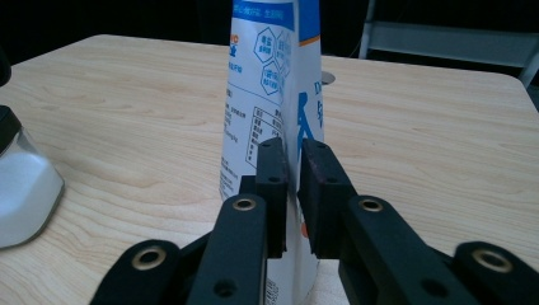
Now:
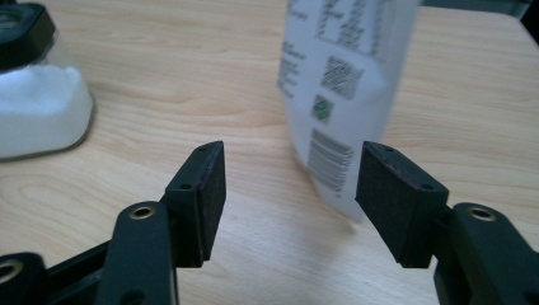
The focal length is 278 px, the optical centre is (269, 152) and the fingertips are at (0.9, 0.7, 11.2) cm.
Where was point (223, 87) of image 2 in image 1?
[192, 168]
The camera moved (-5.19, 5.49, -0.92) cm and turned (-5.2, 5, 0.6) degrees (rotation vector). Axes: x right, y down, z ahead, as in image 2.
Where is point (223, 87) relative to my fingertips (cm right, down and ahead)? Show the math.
Match in image 1: (192, 168)
Lens distortion: small
Without the rotation = (192, 168) rotated by (5.2, -5, -0.6) degrees = (165, 144)
Disparity in x = 165 - 223 = -58 px
Pixels from centre = 165 - 269 = -104 px
Depth = (focal length * move right - pixels from centre * move ahead) / disparity = (278 * (-5.19) - (-104) * (-0.92)) / (-58) = (-1442.82 - 95.68) / (-58) = -1538.5 / (-58) = 26.5 cm
Right of the camera = (x - centre x) * depth / focal length = (223 - 269) * 26.5 / 278 = -4.4 cm
Down from the camera = (y - centre y) * depth / focal length = (87 - 152) * 26.5 / 278 = -6.2 cm
From the fingertips = (right, down, depth) - fingertips = (-4.4, -6.2, 26.5) - (0.9, 0.7, 11.2) = (-5.3, -6.9, 15.3) cm
Between the fingers? no
